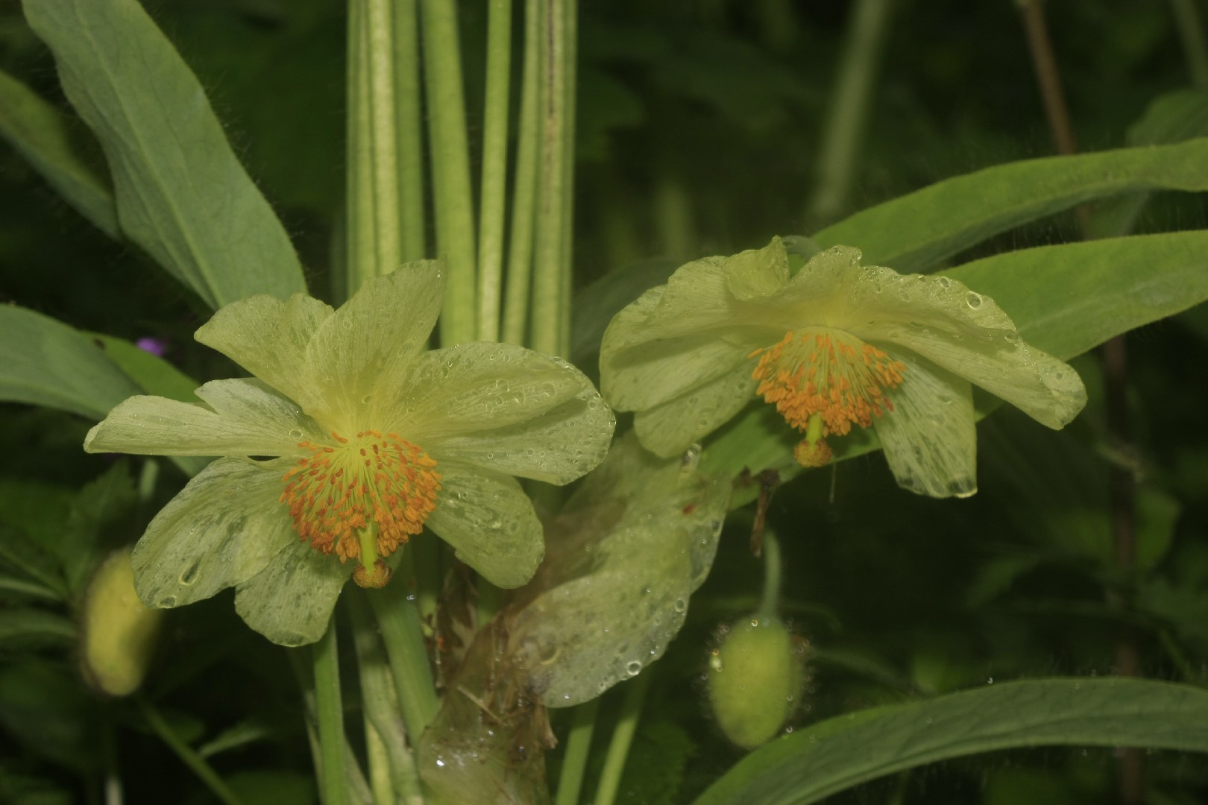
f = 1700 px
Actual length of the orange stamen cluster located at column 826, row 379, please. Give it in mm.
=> 22
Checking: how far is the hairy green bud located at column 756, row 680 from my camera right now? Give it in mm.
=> 272
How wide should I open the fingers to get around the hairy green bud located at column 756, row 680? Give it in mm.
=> 15
